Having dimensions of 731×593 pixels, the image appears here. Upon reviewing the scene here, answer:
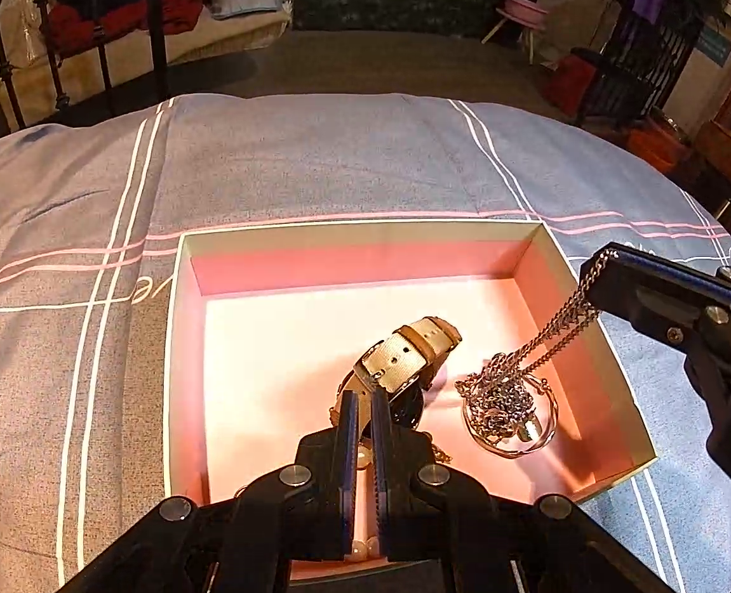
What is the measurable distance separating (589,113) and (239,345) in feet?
6.812

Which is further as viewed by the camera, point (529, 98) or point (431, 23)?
point (431, 23)

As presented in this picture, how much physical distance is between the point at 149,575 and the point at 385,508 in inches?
1.95

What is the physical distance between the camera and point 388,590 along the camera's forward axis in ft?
0.428

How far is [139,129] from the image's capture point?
0.284m

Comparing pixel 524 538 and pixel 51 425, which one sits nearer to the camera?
pixel 524 538

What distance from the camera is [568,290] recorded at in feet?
0.635

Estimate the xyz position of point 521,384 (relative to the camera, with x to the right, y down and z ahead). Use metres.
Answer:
(0.085, 0.048, 0.197)

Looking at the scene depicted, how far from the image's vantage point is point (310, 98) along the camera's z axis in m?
0.361

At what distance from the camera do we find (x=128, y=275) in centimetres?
21.7

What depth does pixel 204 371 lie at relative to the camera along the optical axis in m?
0.180

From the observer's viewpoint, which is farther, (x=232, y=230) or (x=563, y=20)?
(x=563, y=20)

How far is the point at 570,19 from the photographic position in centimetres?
202.1

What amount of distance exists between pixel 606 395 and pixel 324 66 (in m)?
1.855

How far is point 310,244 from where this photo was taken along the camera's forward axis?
191 millimetres

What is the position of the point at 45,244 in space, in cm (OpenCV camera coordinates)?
(-24.0, -4.0, 21.8)

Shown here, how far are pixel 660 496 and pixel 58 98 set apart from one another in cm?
106.3
